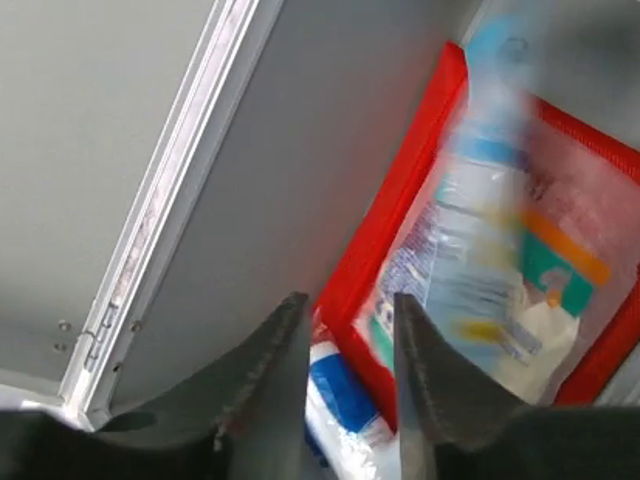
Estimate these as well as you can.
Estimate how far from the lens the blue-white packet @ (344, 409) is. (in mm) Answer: Looks like 259 mm.
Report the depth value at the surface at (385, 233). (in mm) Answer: About 278 mm from the camera.
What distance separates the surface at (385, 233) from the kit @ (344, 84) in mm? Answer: Somewhere around 73 mm.
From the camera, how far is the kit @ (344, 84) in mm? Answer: It's roughly 239 mm from the lens.
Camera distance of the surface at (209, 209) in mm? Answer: Close to 232 mm.
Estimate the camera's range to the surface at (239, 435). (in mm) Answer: I'd estimate 75 mm.
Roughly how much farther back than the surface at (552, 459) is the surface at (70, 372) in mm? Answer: That's about 223 mm.
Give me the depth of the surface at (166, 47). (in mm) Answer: Depth: 236 mm.
